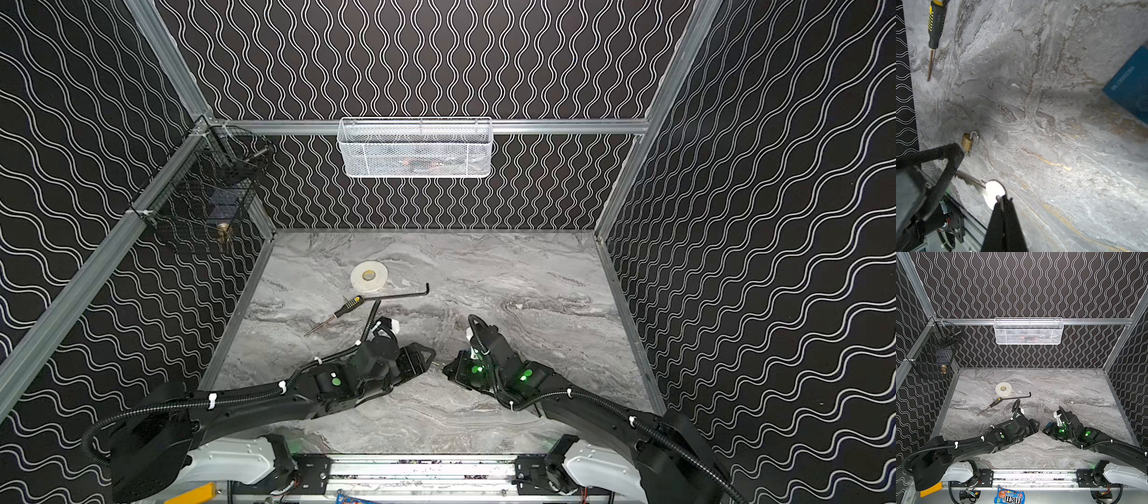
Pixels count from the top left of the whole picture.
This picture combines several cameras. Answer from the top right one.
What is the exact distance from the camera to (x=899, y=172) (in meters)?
0.072

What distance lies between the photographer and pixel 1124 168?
0.136 metres

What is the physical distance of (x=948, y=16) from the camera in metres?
0.291

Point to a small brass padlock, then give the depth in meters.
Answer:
[967,141], 0.282 meters

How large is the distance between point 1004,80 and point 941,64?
0.712 feet

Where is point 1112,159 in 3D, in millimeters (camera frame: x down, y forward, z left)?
(26, 141, -75)

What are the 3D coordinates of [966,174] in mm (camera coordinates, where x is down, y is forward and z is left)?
(97, 321, 122)

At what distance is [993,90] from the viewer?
0.750 feet

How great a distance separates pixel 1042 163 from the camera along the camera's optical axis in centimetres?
18.8

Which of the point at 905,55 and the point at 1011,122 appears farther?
the point at 905,55

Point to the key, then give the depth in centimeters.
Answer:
(993, 191), 22.1 centimeters

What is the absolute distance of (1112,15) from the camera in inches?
5.02

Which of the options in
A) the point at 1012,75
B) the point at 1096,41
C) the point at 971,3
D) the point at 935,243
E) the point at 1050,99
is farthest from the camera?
the point at 935,243

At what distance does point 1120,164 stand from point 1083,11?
0.414 ft

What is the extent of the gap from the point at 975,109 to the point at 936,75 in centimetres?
18.3

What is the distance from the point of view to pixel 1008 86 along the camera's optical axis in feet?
0.684

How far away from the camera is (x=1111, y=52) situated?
0.131m

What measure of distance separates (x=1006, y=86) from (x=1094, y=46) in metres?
0.111

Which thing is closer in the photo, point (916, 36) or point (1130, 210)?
point (1130, 210)
